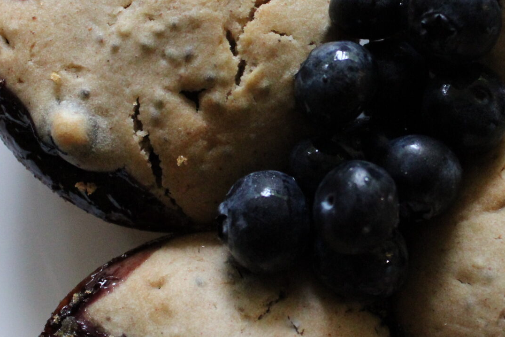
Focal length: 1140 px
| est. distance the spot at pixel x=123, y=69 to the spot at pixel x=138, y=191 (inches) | 1 |
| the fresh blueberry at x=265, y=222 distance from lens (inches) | 7 |
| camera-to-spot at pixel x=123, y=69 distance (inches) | 8 |
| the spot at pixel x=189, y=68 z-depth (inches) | 8 |
